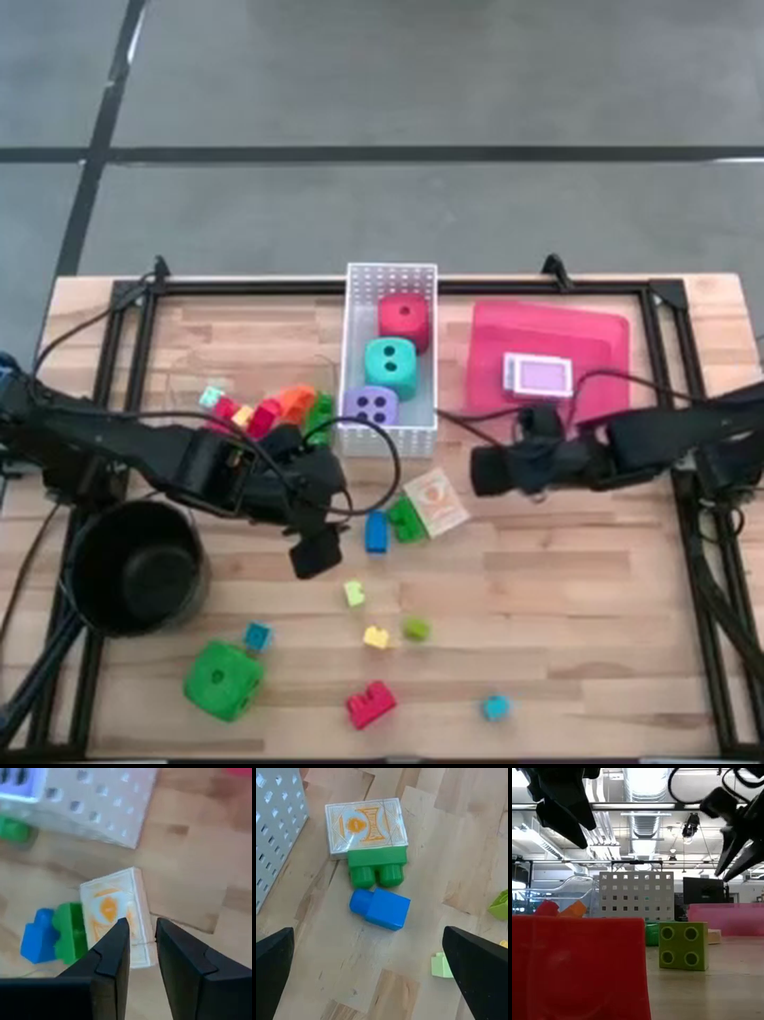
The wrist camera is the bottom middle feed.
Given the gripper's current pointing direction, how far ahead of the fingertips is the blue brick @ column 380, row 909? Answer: 114 mm.
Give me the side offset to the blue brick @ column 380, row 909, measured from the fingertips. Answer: Right by 20 mm.
